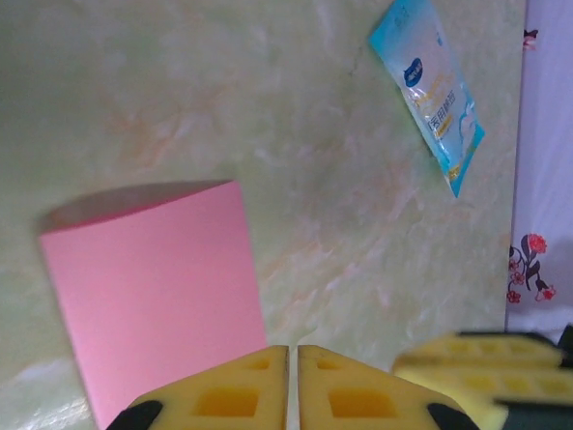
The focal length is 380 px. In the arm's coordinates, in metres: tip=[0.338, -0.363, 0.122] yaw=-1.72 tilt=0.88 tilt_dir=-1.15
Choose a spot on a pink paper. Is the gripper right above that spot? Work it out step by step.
Pink paper: pixel (155, 283)
Going straight down, the gripper lands at: (128, 272)
Error right in the picture ~ 0.012 m
Error up in the picture ~ -0.007 m
Picture right, in the arm's axes = (cos(yaw), sin(yaw)) = (cos(-1.72), sin(-1.72)) = (-0.149, -0.989)
Picture up, in the arm's axes = (-sin(yaw), cos(yaw)) = (0.989, -0.149)
Move = error right * picture right + error up * picture up = 0.012 * (-0.149, -0.989) + (-0.007) * (0.989, -0.149) = (-0.009, -0.011) m
New position = tip + move = (0.338, -0.363) + (-0.009, -0.011) = (0.329, -0.374) m
Distance to move = sqrt((-0.009)**2 + (-0.011)**2) = 0.014 m
Lined up (within 0.02 m)? 0.014 < 0.02, so yes
